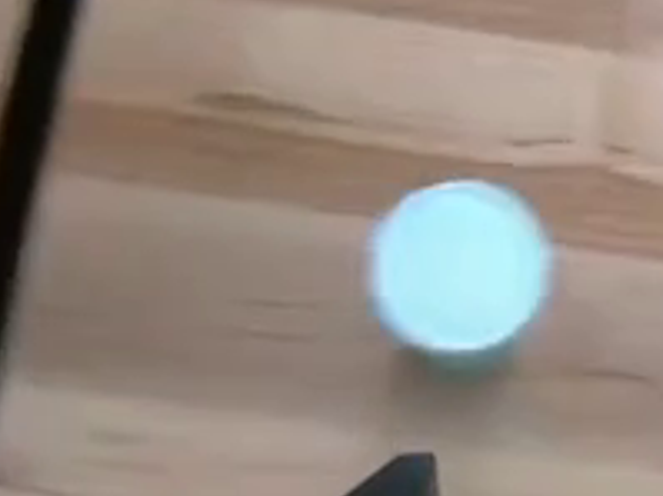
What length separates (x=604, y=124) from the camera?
0.228 meters

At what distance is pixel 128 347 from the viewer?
23.2 cm

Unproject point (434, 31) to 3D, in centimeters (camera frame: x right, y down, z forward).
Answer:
(2.3, -4.7, 23.7)

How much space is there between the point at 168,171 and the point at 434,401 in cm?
7.4

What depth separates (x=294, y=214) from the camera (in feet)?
0.764

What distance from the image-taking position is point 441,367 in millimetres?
222

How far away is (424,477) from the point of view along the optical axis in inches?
3.84

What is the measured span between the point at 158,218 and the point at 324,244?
3.5cm

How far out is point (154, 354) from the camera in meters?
0.231

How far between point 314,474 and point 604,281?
0.072 m

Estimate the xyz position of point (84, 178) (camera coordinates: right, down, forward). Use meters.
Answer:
(-0.050, -0.014, 0.241)

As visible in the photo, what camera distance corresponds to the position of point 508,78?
233 mm

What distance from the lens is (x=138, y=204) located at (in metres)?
0.238

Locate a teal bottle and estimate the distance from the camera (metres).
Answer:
(454,264), 0.163 metres

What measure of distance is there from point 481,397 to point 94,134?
0.099 meters
